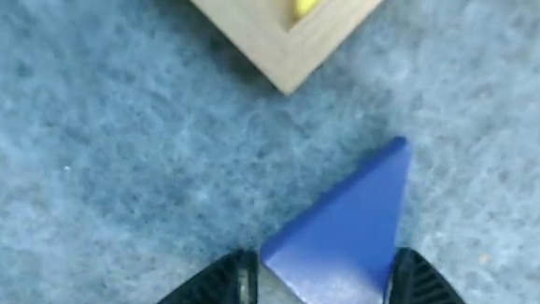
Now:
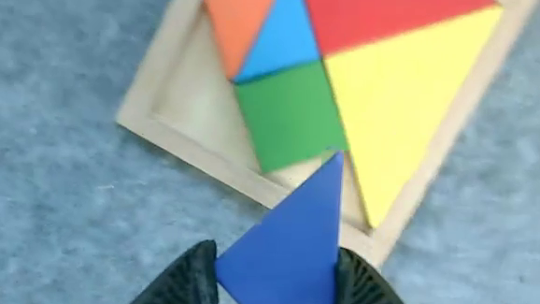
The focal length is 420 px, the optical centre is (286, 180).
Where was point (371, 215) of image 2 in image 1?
out of view
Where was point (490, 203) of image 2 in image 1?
[503, 41]
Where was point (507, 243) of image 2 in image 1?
[504, 117]
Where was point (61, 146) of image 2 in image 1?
out of view
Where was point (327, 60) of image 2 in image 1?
out of view
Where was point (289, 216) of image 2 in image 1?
moved
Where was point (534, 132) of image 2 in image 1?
out of view
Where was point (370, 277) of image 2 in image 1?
on the gripper
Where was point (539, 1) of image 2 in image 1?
out of view
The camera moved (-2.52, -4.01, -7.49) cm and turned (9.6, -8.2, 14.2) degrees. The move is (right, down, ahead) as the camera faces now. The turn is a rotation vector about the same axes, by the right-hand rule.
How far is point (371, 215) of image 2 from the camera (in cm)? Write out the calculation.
In image 1: out of view, so can't triangulate
Estimated depth ≈ 16.9 cm
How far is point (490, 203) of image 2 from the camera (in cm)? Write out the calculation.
In image 1: (503, 41)
Lens distortion: small
Without the rotation = (503, 41) rotated by (-9.6, 8.2, -14.2) degrees = (536, 50)
Parallax in y = 50 - 203 = -153 px
Pixels from centre = 50 - 180 = -130 px
Depth = (focal length · move down - pixels from centre · move ahead) / parallax = (420 · (-4.01) - (-130) · (-7.49)) / (-153) = (-1684.2 - 973.7) / (-153) = -2657.9 / (-153) = 17.4 cm
